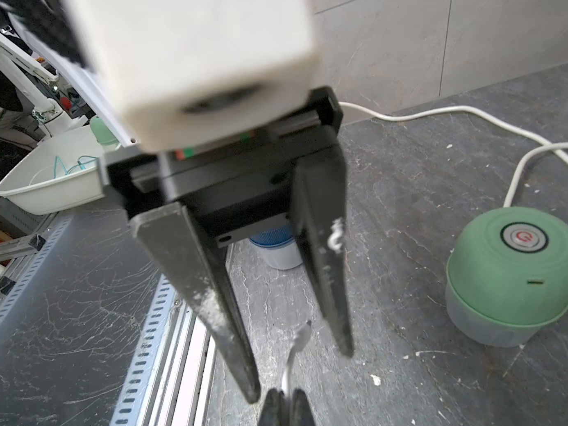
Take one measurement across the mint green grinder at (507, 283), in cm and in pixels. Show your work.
True size: about 12.1 cm
Edges: (478, 341), (544, 212)
Apparent size = sqrt((544 - 478)^2 + (341 - 212)^2) = 145 px
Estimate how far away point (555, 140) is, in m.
0.402
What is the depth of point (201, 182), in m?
0.107
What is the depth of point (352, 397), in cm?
28.1
